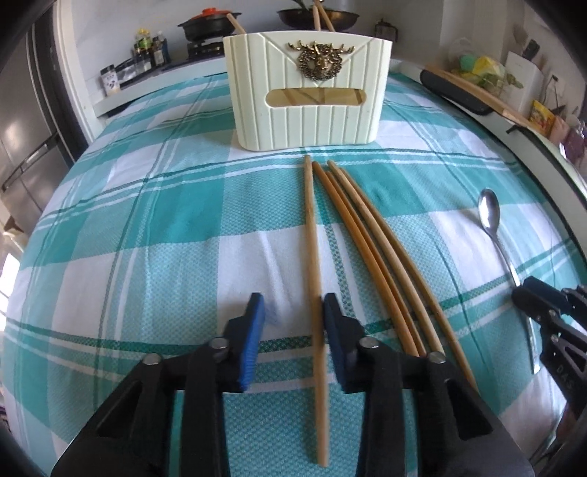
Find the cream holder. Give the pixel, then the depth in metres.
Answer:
(308, 92), 0.174 metres

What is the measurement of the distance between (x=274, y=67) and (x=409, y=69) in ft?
2.06

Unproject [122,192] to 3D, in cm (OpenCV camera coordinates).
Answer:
(-18.9, -5.7, 19.7)

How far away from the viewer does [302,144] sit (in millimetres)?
219

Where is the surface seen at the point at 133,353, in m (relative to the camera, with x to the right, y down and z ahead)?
(-0.099, 0.069, 0.104)

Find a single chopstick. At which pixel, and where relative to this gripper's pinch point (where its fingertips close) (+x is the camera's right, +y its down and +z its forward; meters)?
(314, 257), offset (0.015, -0.026, 0.013)

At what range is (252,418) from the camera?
8.8 cm

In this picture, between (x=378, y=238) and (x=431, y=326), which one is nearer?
(x=431, y=326)

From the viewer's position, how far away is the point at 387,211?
168 millimetres

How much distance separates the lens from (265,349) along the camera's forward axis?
111 millimetres

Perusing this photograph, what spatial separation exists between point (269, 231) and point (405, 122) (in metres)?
0.28

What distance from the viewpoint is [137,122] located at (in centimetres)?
33.7

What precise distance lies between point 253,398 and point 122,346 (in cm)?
9.2

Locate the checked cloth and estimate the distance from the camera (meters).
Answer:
(147, 219), 0.169 meters

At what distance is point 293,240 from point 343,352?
9.2 cm

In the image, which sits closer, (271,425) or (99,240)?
(271,425)

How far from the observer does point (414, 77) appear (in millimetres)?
468

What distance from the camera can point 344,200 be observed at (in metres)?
0.17

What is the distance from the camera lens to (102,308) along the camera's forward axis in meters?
0.12

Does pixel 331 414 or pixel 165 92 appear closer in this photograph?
pixel 331 414
